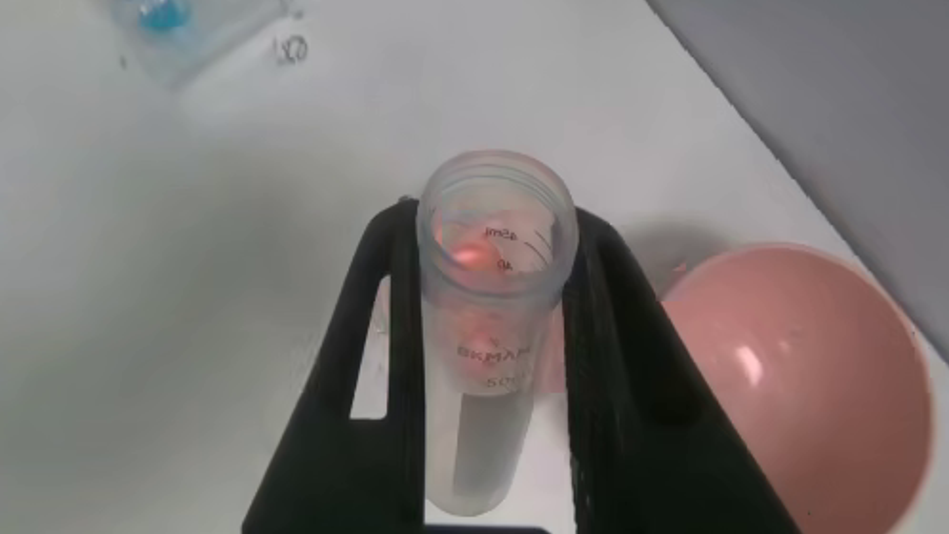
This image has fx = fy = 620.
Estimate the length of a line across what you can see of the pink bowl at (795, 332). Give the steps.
True size ~ 14.3 cm
Opposite edges: (749, 247), (898, 519)
Size in pixels = sqrt((898 - 749)**2 + (519 - 247)**2) = 310 px
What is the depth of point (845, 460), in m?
0.31
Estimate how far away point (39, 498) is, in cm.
30.0
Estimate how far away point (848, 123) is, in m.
0.32
